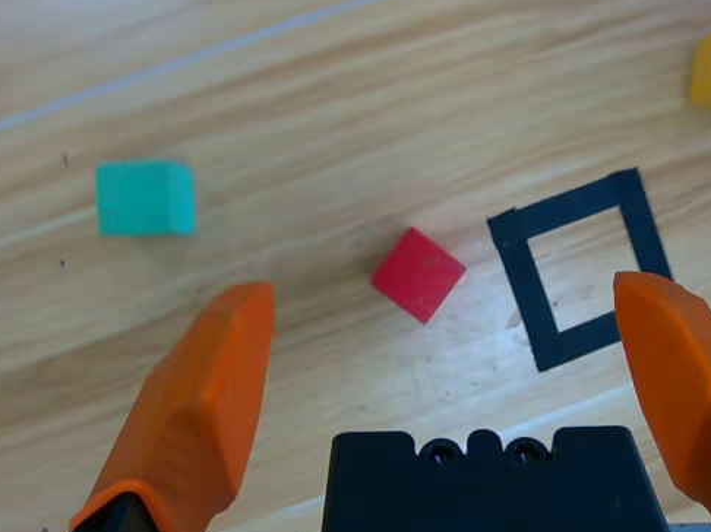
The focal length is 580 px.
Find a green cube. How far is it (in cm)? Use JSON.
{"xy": [145, 199], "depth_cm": 31.2}
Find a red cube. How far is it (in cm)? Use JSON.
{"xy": [419, 275], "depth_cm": 32.0}
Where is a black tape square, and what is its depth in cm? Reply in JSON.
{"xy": [621, 189], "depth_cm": 36.4}
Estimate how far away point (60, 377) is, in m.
0.353
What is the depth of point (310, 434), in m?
0.361
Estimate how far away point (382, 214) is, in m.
0.359
